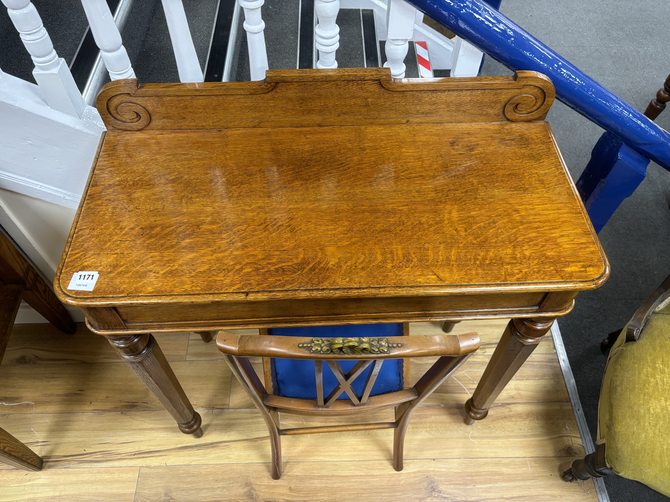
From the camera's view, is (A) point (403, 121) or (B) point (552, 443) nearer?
(A) point (403, 121)

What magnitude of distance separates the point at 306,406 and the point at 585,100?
1.09m

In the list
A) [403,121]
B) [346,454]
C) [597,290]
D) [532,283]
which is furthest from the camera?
[597,290]

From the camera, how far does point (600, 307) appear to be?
6.82 ft

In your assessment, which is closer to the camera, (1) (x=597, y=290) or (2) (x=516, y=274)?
(2) (x=516, y=274)

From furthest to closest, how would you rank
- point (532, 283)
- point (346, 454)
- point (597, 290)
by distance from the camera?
point (597, 290) > point (346, 454) > point (532, 283)

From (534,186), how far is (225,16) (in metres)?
1.30

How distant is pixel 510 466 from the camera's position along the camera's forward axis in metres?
1.61

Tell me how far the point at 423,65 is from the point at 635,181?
3.92 feet

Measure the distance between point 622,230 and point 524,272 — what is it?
67.1 inches

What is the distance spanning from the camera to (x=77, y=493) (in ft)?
5.09

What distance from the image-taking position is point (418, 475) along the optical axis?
1595 millimetres

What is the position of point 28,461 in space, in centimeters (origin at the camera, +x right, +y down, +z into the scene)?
(-97, 66, 150)

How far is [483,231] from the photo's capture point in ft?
3.45

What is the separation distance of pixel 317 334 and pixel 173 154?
608mm

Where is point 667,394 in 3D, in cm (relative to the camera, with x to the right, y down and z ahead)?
(87, 38, 125)

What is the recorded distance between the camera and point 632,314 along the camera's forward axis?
199cm

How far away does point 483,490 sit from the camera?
1.57 m

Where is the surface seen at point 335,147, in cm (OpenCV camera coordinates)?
(0, -26, 120)

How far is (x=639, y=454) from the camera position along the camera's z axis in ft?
3.97

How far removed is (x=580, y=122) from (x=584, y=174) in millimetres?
1349

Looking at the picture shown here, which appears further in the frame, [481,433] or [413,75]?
[413,75]

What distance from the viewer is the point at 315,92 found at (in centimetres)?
118
